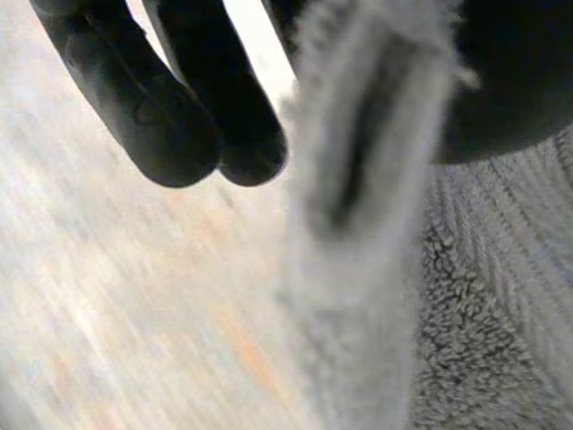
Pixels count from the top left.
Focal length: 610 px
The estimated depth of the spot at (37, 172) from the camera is 67.2 cm.
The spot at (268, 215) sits 60.5 cm from the camera.
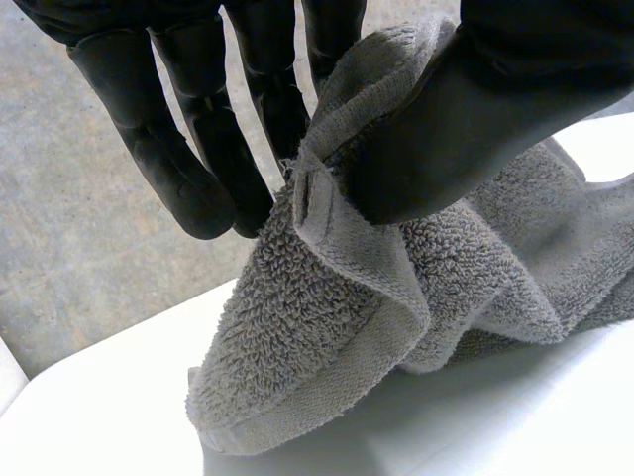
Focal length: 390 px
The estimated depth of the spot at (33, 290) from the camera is 59.7 cm.
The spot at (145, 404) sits 40.7 cm from the camera.
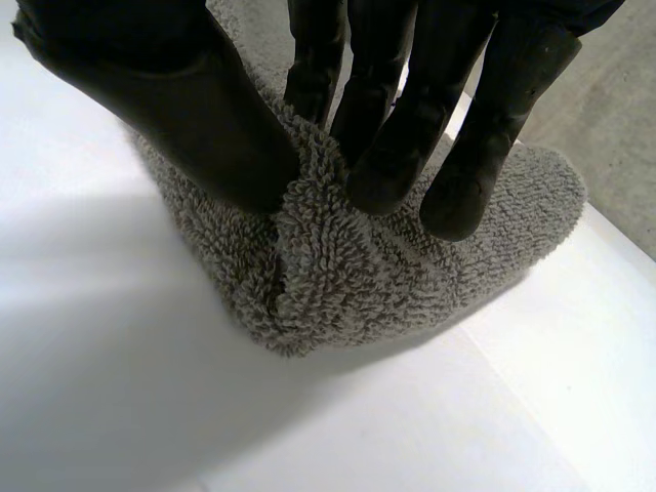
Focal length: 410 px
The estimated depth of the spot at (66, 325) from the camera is 10.3 cm.
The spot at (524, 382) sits 16.4 cm from the camera.
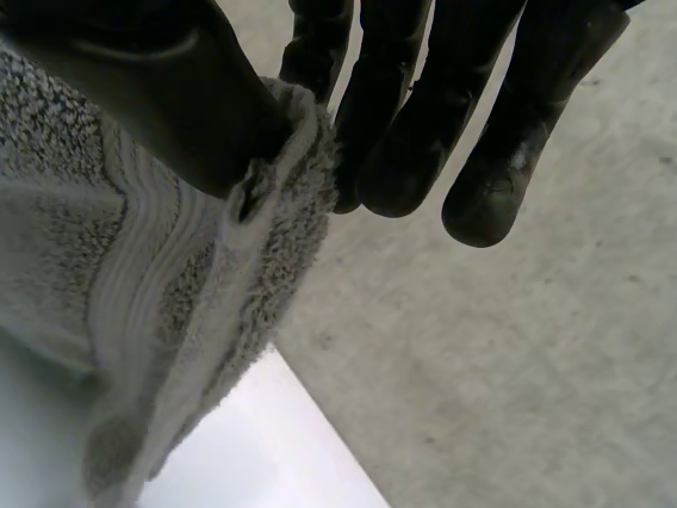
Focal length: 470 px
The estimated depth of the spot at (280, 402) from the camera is 64.1 cm.
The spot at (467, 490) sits 63.4 cm from the camera.
